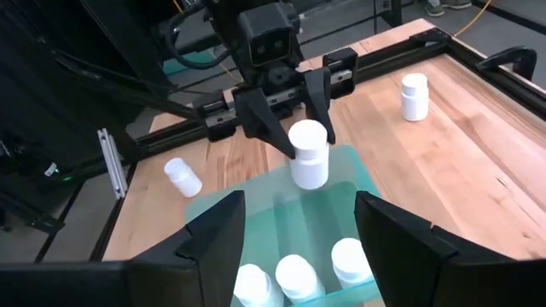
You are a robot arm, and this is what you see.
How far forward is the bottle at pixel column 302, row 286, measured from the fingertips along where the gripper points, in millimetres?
111
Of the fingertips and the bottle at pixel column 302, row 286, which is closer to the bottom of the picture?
the bottle at pixel column 302, row 286
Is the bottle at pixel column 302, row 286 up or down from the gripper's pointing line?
down
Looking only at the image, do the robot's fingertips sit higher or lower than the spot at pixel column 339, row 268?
higher
